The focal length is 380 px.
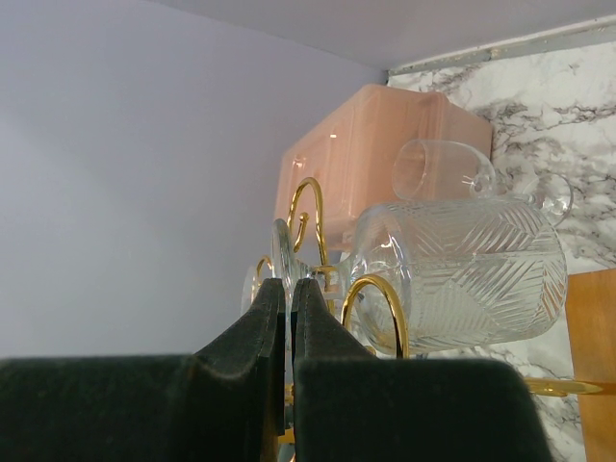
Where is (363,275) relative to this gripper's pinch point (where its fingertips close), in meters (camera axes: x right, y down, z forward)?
(0.028, -0.002, 0.006)

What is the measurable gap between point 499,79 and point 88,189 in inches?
32.60

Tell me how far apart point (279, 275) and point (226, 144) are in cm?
79.6

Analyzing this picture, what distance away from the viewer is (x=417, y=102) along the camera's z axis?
1.618 ft

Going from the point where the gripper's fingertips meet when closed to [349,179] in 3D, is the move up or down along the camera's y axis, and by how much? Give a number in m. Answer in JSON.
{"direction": "up", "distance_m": 0.088}

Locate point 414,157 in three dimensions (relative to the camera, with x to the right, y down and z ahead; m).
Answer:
(0.109, -0.080, 0.397)

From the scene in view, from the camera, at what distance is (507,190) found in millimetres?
510

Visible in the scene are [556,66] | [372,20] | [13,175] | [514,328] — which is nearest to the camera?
[514,328]

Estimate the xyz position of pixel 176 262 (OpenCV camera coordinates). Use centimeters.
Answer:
(-32.8, 7.2, 92.4)

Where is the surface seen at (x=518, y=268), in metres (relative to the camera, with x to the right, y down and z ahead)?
(0.081, 0.014, 0.146)

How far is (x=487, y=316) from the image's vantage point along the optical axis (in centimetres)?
14.7

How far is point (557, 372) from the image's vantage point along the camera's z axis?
40.7 centimetres

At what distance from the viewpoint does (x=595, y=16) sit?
1.402 ft

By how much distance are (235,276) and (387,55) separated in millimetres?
635

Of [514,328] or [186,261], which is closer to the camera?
[514,328]

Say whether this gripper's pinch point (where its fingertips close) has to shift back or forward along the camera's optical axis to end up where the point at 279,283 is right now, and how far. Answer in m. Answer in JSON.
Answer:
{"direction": "back", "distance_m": 0.021}

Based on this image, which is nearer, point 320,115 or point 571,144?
point 571,144

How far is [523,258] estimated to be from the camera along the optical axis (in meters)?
0.146

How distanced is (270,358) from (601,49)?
0.529m

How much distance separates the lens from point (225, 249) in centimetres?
95.1

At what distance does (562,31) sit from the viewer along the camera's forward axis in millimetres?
467

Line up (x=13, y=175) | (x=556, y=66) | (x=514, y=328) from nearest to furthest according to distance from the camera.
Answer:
(x=514, y=328) → (x=556, y=66) → (x=13, y=175)

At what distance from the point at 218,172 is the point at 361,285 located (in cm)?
80.2

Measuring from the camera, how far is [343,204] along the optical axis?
49.7 centimetres

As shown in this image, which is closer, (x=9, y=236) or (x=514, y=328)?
(x=514, y=328)

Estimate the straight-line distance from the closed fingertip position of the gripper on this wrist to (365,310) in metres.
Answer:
0.030

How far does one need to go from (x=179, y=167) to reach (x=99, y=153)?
6.58 inches
